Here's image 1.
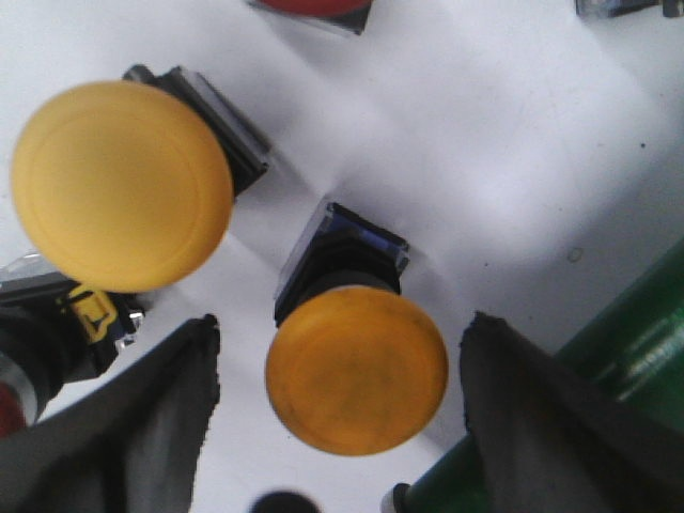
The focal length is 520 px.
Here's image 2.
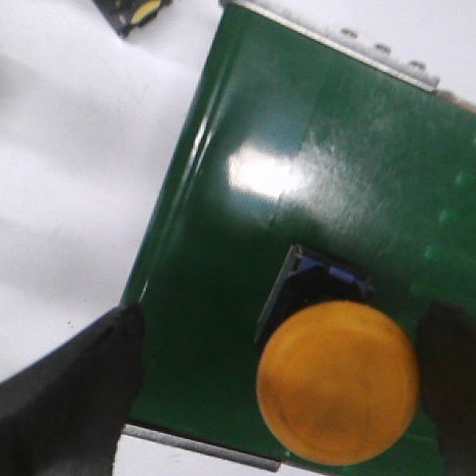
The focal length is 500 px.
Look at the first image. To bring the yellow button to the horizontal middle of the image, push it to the right.
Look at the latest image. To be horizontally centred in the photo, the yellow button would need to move left.
